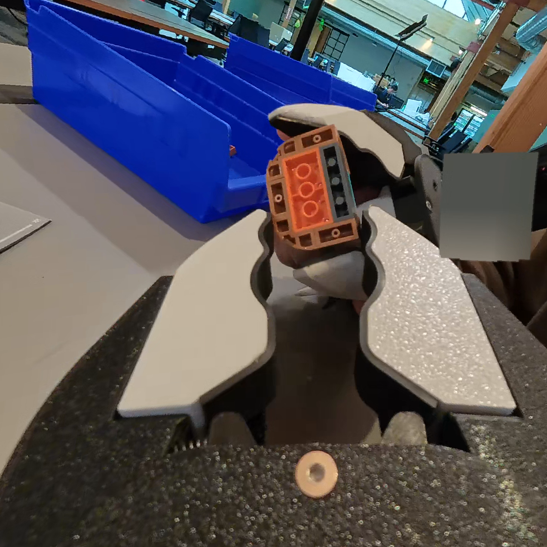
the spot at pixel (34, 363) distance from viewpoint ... 19.0 cm
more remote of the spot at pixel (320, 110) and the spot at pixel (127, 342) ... the spot at pixel (320, 110)
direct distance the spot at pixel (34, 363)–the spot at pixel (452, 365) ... 19.4 cm
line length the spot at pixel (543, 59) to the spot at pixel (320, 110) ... 174.0 cm
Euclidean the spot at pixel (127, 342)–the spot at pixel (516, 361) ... 8.2 cm
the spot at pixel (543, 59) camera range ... 120.3 cm
